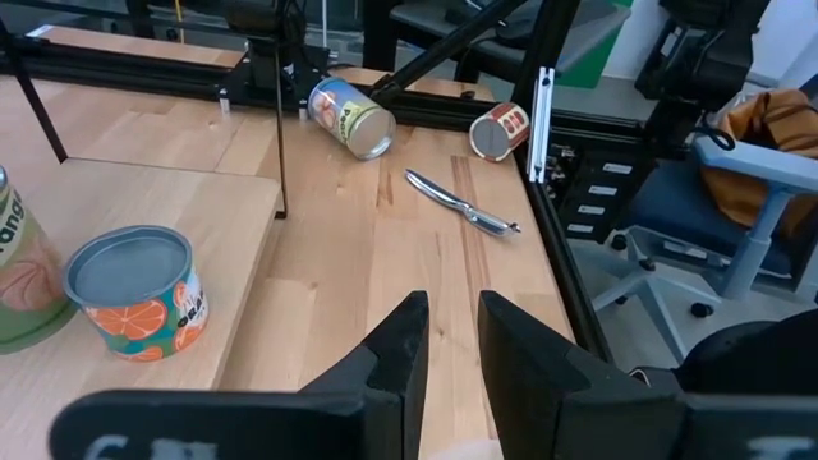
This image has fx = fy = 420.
> Which would be the incorrect pick if the instruction was 'take the one on the right in this view', the silvery-topped can near (38, 311) or the red-labelled can near (501, 128)?
the silvery-topped can
> In a mirror-image copy of this picture, where would the silvery-topped can near (38, 311) be relative to the red-labelled can near (501, 128): right or left?
right
> For the red-labelled can near (501, 128) and the silvery-topped can near (38, 311) to be equally far from the camera by moving only the silvery-topped can near (38, 311), should the silvery-topped can near (38, 311) go away from the camera or toward the camera?
away from the camera
> If the silvery-topped can near (38, 311) and the red-labelled can near (501, 128) swapped places, would the silvery-topped can near (38, 311) look smaller to the camera afterward?
yes
